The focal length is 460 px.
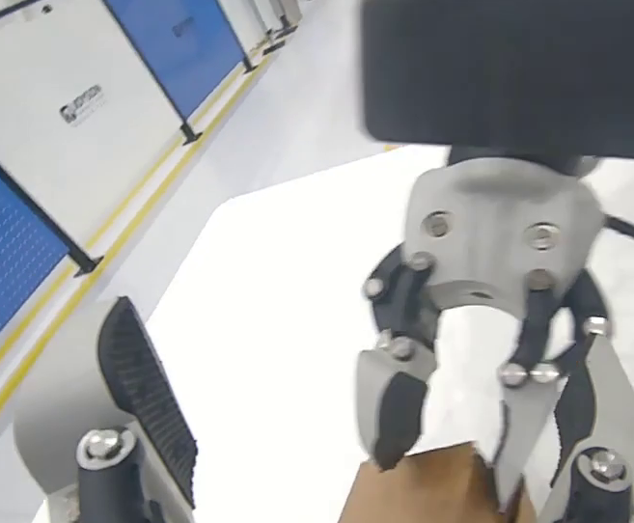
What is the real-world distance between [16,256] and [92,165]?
717mm

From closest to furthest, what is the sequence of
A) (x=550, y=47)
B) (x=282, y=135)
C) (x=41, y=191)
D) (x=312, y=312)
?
(x=550, y=47), (x=312, y=312), (x=41, y=191), (x=282, y=135)

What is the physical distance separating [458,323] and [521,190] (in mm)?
213

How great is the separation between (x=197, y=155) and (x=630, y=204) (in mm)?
3085

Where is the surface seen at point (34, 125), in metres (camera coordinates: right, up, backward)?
(-1.383, 0.659, -2.403)

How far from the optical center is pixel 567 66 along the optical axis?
0.081 metres

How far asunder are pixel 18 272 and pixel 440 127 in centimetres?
247.7

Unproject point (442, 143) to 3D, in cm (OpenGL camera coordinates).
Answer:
(2.7, 2.5, -10.0)

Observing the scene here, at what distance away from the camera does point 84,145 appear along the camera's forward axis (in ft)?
8.699

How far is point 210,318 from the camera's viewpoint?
1.726ft

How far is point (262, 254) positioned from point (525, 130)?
1.657 feet

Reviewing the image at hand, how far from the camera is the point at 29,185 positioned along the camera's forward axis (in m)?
2.313

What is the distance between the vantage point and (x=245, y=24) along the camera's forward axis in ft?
14.726

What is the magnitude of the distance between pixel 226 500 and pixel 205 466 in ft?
0.139

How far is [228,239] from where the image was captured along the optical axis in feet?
2.159

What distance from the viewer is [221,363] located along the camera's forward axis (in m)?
0.459

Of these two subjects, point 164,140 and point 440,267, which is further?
point 164,140

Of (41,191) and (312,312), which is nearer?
(312,312)

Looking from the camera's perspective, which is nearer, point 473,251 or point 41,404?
point 41,404

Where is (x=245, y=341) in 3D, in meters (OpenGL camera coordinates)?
(-0.072, -0.081, -0.469)

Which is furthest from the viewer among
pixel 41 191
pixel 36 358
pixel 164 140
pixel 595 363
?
pixel 164 140

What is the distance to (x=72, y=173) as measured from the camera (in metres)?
2.549

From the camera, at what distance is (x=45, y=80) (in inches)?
98.73
